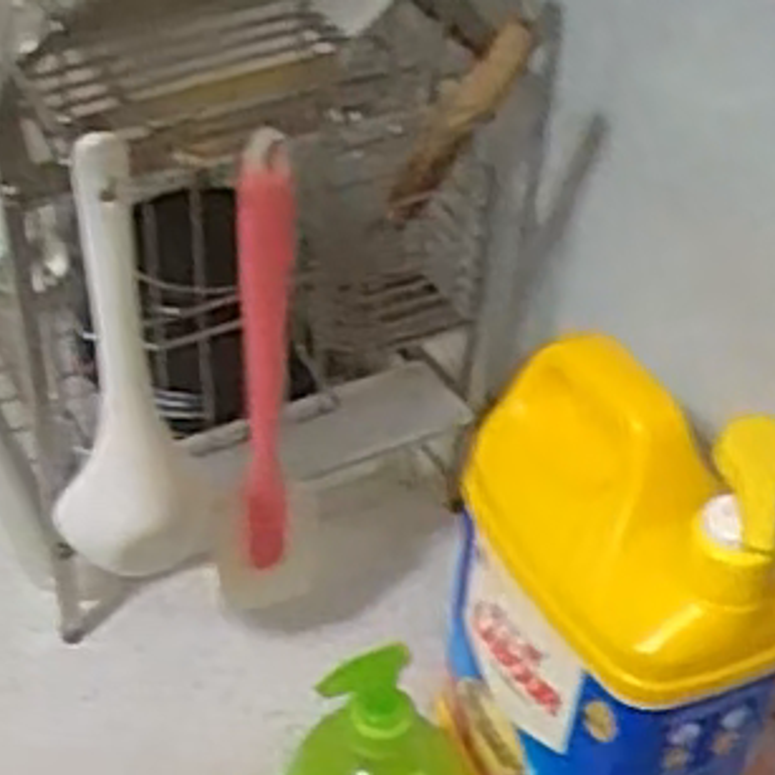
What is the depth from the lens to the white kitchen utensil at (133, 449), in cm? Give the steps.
Opposite edges: (122, 138), (122, 577)
Actual size across the line of sight ≈ 18.3 cm
Size in pixels = 577 - 138 = 439 px
Focal length ≈ 1440 px
Distance = focal length · actual size / size in pixels = 1440 · 18.3 / 439 = 60.0 cm
